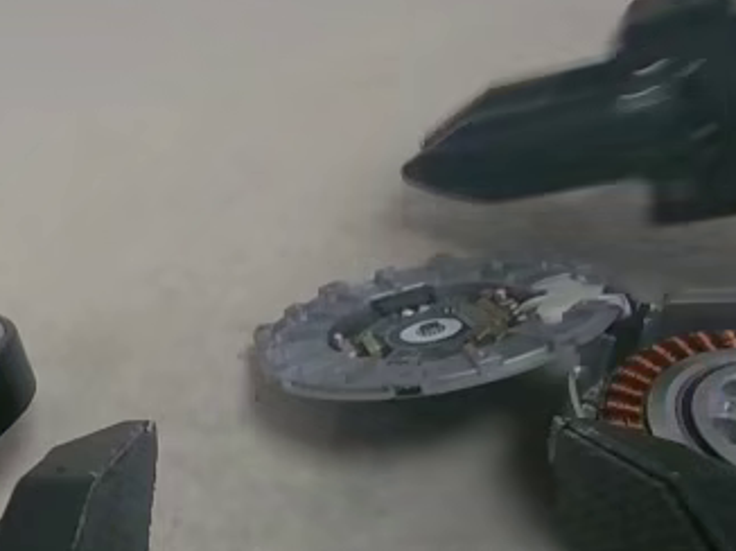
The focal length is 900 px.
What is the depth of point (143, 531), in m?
0.102
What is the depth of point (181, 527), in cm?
19.4
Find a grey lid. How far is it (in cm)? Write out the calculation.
Location: (452, 321)
Endpoints: (260, 364), (611, 288)
Apparent size = √((611 - 260)² + (364 - 288)²) = 359 px
Physical size ≈ 8.4 cm
Distance from the camera = focal length · physical size / apparent size = 900 · 8.4 / 359 = 21.1 cm
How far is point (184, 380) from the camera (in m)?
0.239
